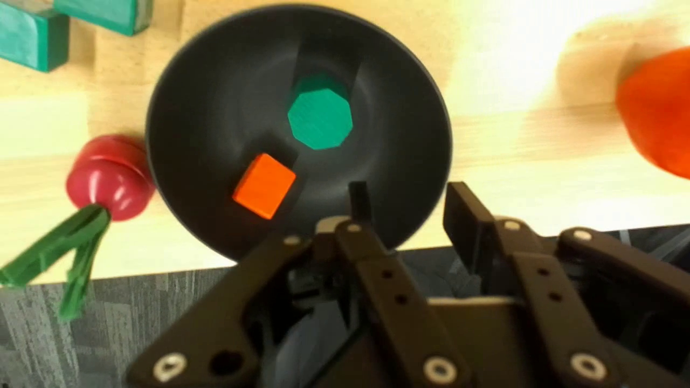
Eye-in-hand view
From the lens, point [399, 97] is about 24.8 centimetres away.
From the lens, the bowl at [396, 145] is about 26.8 centimetres away.
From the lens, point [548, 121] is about 28.9 centimetres away.
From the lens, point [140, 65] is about 25.3 centimetres away.
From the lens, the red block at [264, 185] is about 27.3 centimetres away.
